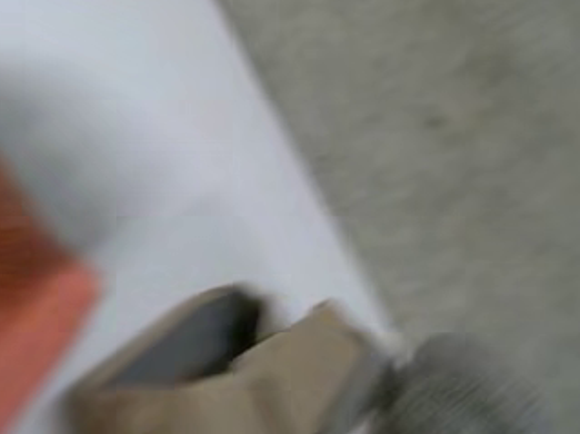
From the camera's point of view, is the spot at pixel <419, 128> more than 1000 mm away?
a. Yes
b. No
b
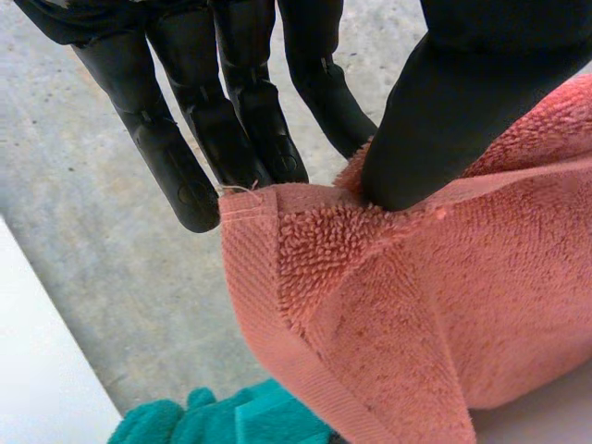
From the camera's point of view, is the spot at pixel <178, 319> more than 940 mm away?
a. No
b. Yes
a
